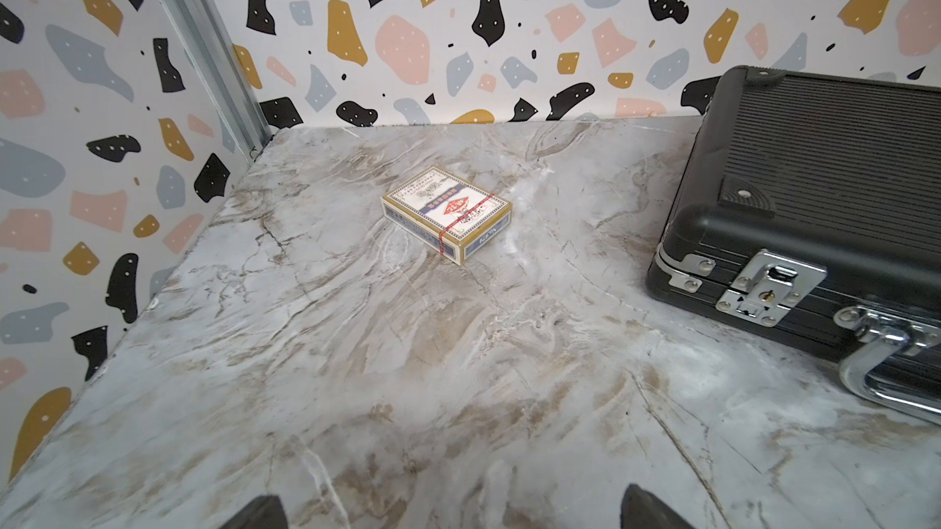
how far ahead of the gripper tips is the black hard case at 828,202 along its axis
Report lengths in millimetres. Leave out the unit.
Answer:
112
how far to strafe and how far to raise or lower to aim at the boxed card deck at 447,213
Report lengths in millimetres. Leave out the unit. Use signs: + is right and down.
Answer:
-4, -30
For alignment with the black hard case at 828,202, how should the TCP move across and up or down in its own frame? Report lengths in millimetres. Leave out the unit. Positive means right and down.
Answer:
182, -54
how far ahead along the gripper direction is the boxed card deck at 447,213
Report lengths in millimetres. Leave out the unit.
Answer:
197
